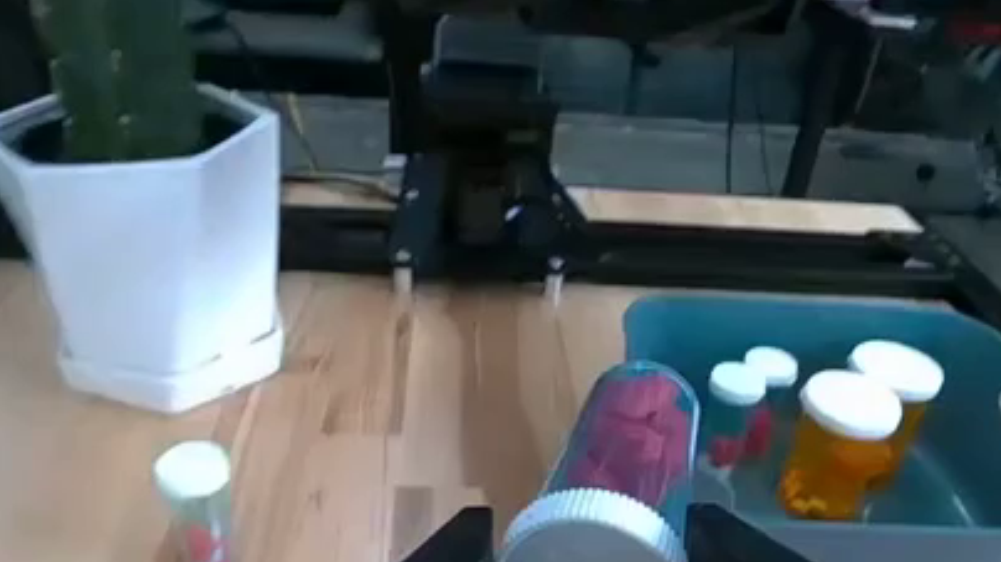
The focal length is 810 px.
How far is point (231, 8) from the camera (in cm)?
87.2
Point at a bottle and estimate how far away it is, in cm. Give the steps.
Pixel: (851, 412)
Edge pixels: (793, 436), (887, 458)
Size in the image = sqrt((887 - 793)^2 + (458 - 436)^2) = 97 px
Actual size: about 4.6 cm
Distance = focal length * actual size / size in the image = 810 * 4.6 / 97 = 38.4 cm
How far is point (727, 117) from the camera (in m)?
3.343
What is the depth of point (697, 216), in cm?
70.5
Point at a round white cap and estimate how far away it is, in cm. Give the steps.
Pixel: (890, 362)
Edge pixels: (861, 344), (937, 391)
Size in the image = sqrt((937 - 861)^2 + (391 - 344)^2) = 89 px
Actual size: about 4.4 cm
Distance = focal length * actual size / size in the image = 810 * 4.4 / 89 = 40.0 cm
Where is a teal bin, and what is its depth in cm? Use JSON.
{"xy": [994, 476], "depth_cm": 40.8}
